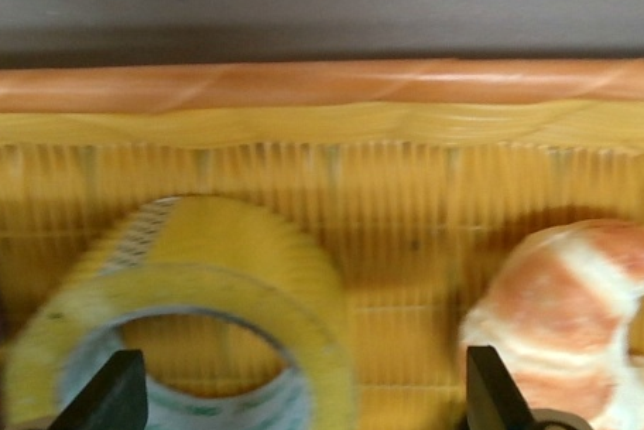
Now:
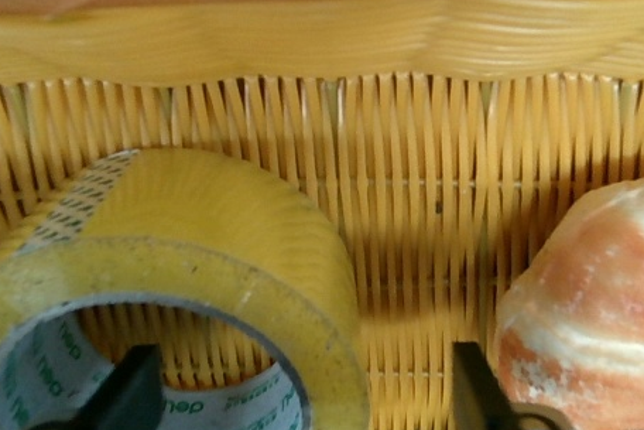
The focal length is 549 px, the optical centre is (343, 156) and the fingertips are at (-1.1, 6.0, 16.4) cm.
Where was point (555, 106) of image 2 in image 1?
[504, 167]
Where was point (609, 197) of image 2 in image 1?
[544, 238]
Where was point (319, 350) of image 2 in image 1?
[319, 353]
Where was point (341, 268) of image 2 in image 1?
[336, 292]
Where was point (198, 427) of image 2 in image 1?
[216, 427]
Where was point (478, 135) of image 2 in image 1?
[445, 188]
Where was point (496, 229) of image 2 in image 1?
[460, 263]
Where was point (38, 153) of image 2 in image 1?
[100, 199]
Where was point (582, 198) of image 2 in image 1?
[525, 239]
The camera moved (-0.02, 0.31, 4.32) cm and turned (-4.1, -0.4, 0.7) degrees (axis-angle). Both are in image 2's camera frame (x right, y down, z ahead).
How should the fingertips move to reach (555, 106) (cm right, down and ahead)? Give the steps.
Match in image 1: (504, 167)
Lens distortion: small
Corrected for the turn = (504, 167) rotated by (4.1, 0.4, -0.7) degrees = (508, 126)
Shift in x = 508 - 555 = -47 px
Pixels from centre = 508 - 343 = 165 px
Depth = (focal length · move right - pixels from centre · move ahead) / shift = (549 · (-0.02) - 165 · 4.32) / (-47) = (-10.98 - 712.8) / (-47) = -723.78 / (-47) = 15.4 cm
Right of the camera = (x - centre x) · depth / focal length = (555 - 343) · 15.4 / 549 = 5.9 cm
Down from the camera = (y - centre y) · depth / focal length = (106 - 156) · 15.4 / 549 = -1.4 cm
From the fingertips = (right, down, depth) - fingertips = (5.9, -1.4, 15.4) - (-1.1, 6.0, 16.4) = (7.0, -7.4, -1.0) cm
Would closing now pinch that exact spot? no
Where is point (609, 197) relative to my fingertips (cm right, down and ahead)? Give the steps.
Match in image 1: (544, 238)
Lens distortion: small
Corrected for the turn = (544, 238) rotated by (4.1, 0.4, -0.7) degrees = (547, 196)
Shift in x = 547 - 609 = -62 px
Pixels from centre = 547 - 343 = 204 px
Depth = (focal length · move right - pixels from centre · move ahead) / shift = (549 · (-0.02) - 204 · 4.32) / (-62) = (-10.98 - 881.28) / (-62) = -892.26 / (-62) = 14.4 cm
Right of the camera = (x - centre x) · depth / focal length = (609 - 343) · 14.4 / 549 = 7.0 cm
Down from the camera = (y - centre y) · depth / focal length = (197 - 156) · 14.4 / 549 = 1.1 cm
From the fingertips = (right, down, depth) - fingertips = (7.0, 1.1, 14.4) - (-1.1, 6.0, 16.4) = (8.1, -4.9, -2.0) cm
Would closing now pinch that exact spot? no
